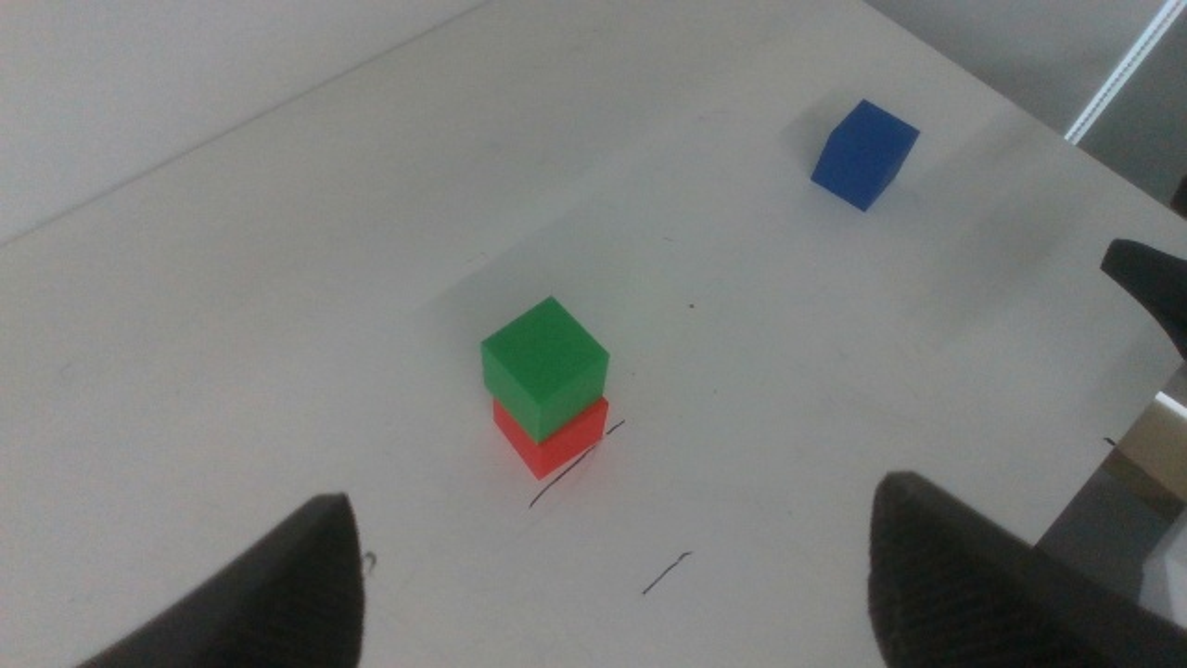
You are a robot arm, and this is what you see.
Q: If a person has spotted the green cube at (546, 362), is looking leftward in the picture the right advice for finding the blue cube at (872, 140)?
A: No.
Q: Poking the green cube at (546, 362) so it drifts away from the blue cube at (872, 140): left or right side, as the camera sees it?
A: Right.
